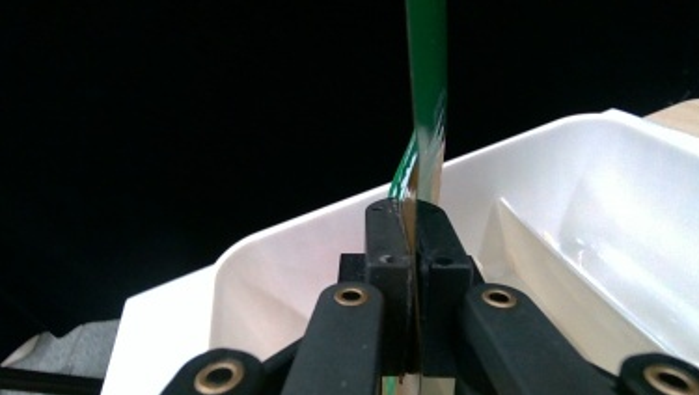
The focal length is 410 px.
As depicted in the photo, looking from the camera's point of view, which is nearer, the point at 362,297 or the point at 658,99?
the point at 362,297

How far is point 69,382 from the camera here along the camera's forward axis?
1092mm

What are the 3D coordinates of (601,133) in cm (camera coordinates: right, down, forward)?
(14.3, -3.7, 22.5)

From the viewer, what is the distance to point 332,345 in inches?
2.31

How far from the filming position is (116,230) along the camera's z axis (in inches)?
38.66

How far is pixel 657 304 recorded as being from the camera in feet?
0.71

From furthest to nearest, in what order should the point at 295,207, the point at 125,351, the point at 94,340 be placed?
the point at 94,340, the point at 295,207, the point at 125,351

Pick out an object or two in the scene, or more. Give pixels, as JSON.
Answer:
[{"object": "pouch", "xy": [425, 81]}]

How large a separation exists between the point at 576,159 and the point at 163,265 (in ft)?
3.42

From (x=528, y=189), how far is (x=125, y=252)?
3.388 ft

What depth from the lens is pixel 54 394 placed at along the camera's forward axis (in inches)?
42.88

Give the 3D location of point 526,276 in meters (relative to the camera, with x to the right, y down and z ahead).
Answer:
(0.107, 0.048, 0.241)

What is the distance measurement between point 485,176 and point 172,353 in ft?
0.83

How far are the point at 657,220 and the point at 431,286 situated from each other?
0.20 m

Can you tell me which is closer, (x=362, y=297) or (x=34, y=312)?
(x=362, y=297)

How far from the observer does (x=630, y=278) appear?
0.764ft

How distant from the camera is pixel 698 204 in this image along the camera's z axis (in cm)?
18.4

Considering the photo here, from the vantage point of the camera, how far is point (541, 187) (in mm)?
251
